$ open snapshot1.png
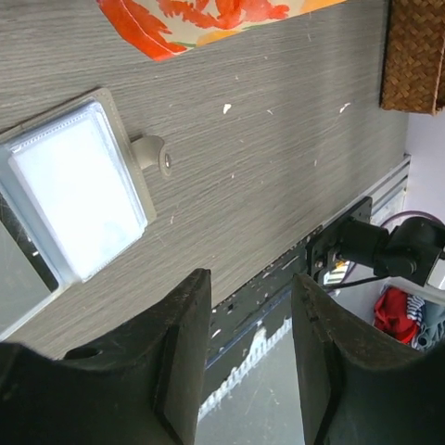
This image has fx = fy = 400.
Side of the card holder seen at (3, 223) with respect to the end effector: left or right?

Confirmed: left.

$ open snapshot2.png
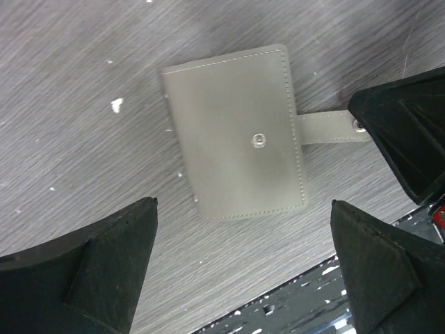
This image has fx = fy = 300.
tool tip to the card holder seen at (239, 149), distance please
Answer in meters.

About 0.047 m.

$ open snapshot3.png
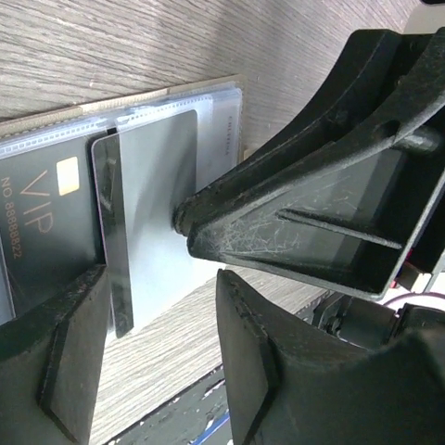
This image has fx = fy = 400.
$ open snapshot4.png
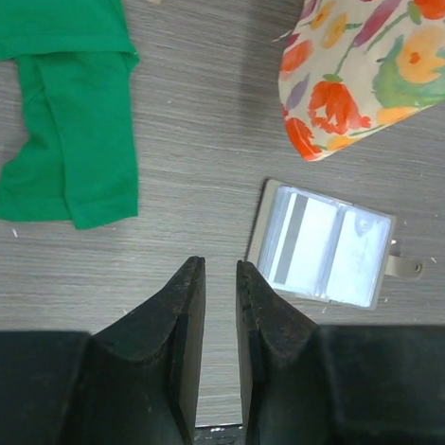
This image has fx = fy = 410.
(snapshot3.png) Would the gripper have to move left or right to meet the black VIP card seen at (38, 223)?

I'm going with left.

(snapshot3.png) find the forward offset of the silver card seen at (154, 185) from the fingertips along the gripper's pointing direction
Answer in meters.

Approx. 0.032 m.

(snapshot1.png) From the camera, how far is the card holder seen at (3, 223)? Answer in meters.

0.210 m or so.

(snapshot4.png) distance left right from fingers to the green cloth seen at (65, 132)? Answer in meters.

It's 0.118 m left.

